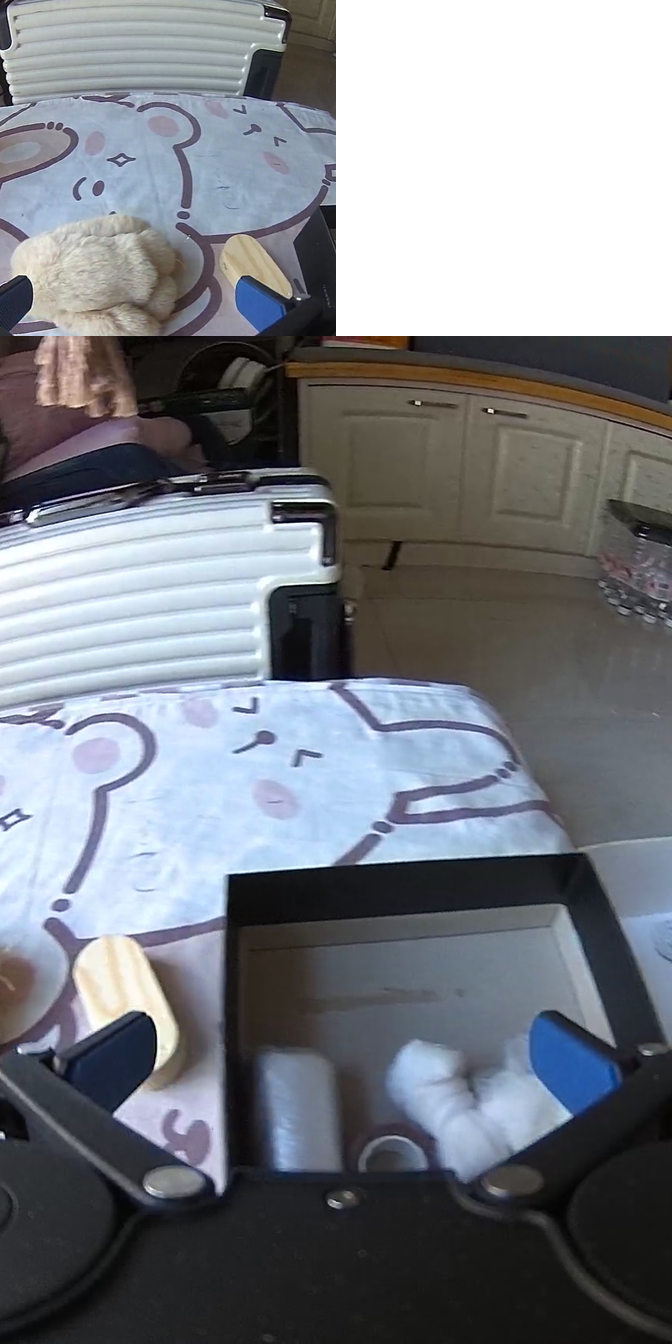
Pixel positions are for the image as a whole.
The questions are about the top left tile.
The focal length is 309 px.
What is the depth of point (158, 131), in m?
0.445
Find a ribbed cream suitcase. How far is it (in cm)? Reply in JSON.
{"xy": [134, 47], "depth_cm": 43.6}
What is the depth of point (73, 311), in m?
0.233
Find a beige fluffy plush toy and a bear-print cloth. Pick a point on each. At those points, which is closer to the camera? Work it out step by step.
Beige fluffy plush toy: at (107, 273), depth ≈ 23.6 cm
Bear-print cloth: at (134, 153), depth ≈ 41.7 cm
Compare the depths: 23.6 < 41.7
Closer: beige fluffy plush toy
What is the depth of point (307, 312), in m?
0.081
